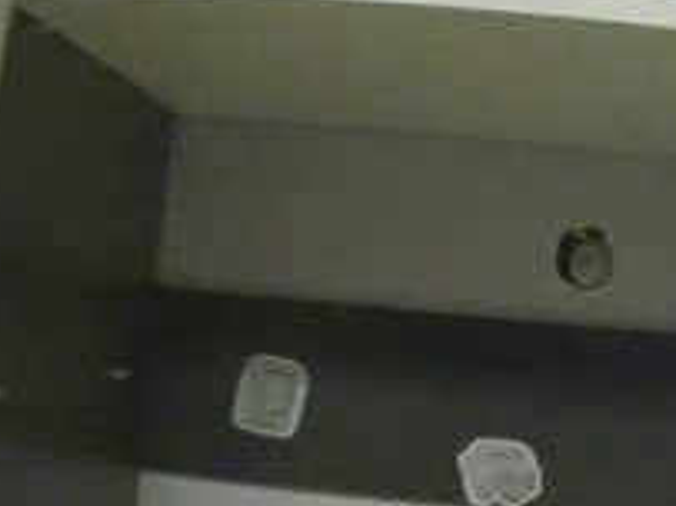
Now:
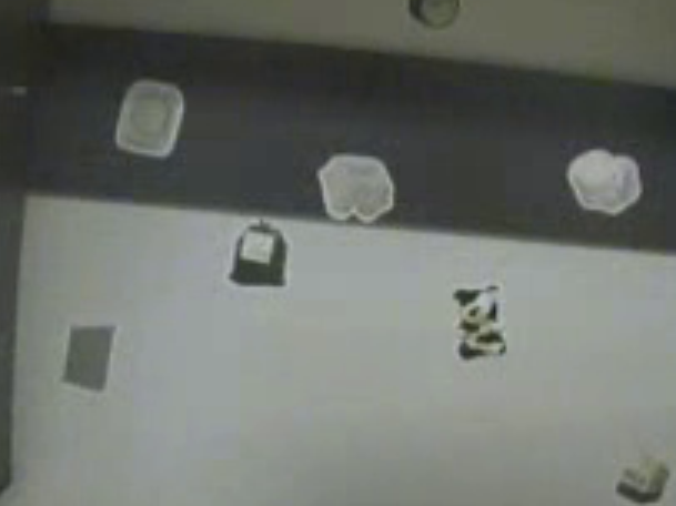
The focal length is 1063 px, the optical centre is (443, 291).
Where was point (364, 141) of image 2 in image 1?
[507, 422]
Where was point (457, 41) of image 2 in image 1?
[610, 304]
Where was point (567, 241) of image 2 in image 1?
out of view
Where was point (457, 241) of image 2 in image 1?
out of view
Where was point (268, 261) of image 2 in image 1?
out of view
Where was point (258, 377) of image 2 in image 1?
out of view
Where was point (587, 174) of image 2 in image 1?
out of view
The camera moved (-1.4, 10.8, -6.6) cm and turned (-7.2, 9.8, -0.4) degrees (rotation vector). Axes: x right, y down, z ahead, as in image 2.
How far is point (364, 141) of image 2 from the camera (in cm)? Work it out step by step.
In image 1: (507, 422)
Lens distortion: too large to triangulate
Estimated depth ≈ 63.7 cm
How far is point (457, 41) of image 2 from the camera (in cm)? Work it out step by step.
In image 1: (610, 304)
Lens distortion: too large to triangulate
Estimated depth ≈ 64.0 cm
